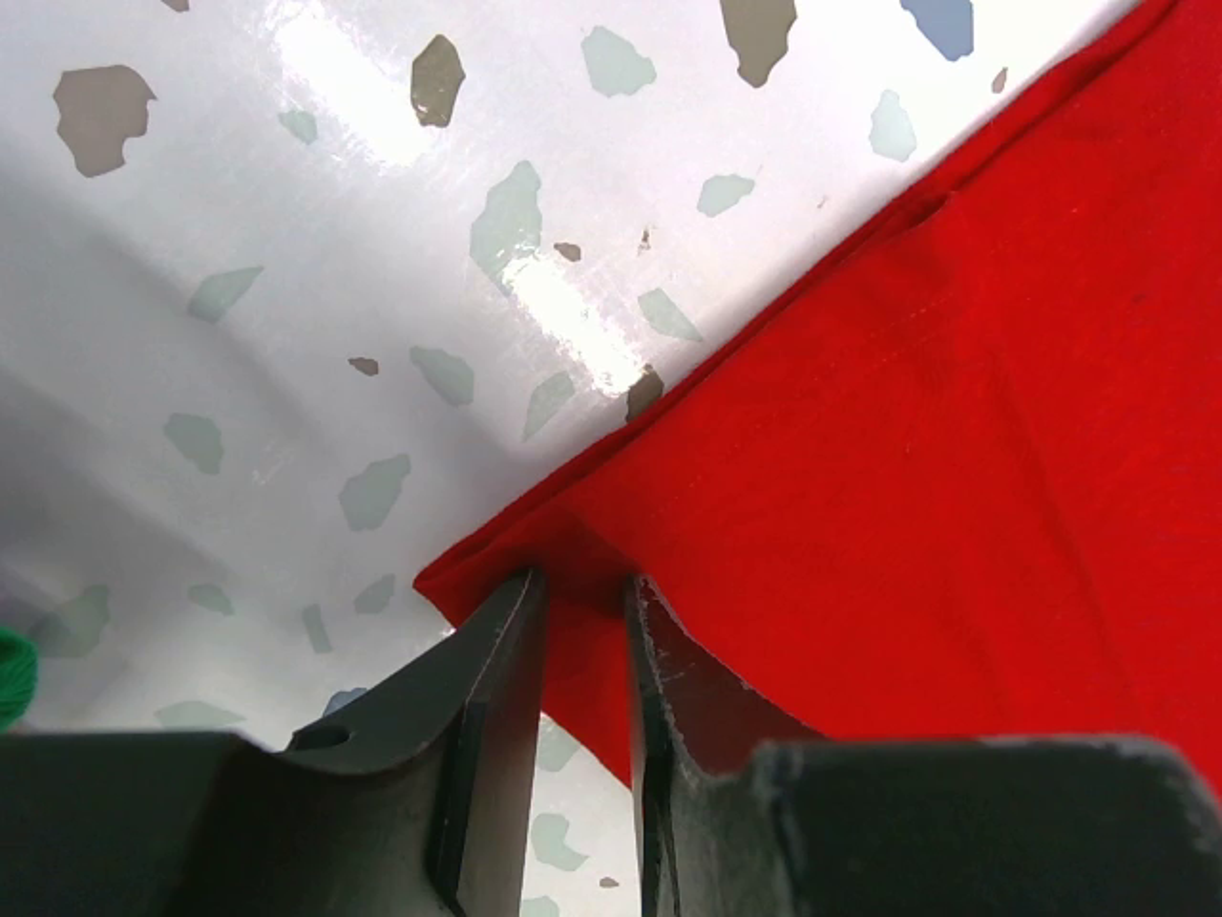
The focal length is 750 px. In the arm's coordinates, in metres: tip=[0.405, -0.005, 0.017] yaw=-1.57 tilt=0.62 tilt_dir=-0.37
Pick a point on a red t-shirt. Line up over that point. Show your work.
Red t-shirt: pixel (917, 478)
Where the gripper would land: (576, 575)
Gap right in the image ≈ 0.079 m
Gap up in the image ≈ 0.015 m
Image right, in the arm's axes = (cos(yaw), sin(yaw)) = (cos(-1.57), sin(-1.57)) = (0.001, -1.000)
Image up, in the arm's axes = (-sin(yaw), cos(yaw)) = (1.000, 0.001)
Move = gap right × image right + gap up × image up = 0.079 × (0.001, -1.000) + 0.015 × (1.000, 0.001) = (0.015, -0.079) m
New position = tip + move = (0.405, -0.005) + (0.015, -0.079) = (0.420, -0.084) m
Length of the move = √(0.015² + (-0.079)²) = 0.080 m
Lined up to begin with (within 0.02 m)? 0.080 ≥ 0.02, so no
